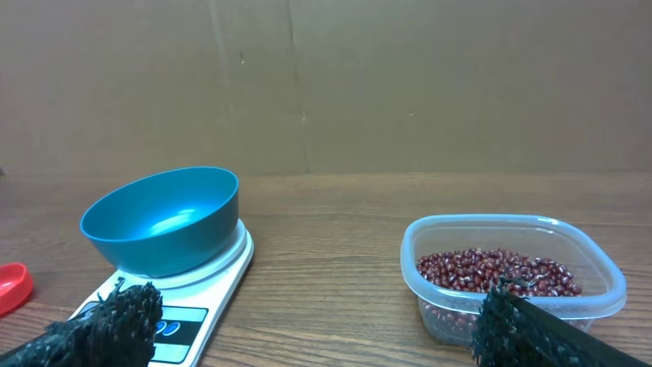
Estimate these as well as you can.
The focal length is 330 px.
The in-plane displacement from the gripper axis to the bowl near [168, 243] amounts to 14.7cm to the left and 11.0cm down.
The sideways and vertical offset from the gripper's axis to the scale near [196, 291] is 13.4cm to the left and 17.5cm down.
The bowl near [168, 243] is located 26.1cm from the end effector's fingertips.
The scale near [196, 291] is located 29.3cm from the end effector's fingertips.
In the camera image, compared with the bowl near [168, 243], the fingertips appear lower.
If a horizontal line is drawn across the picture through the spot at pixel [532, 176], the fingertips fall below it.
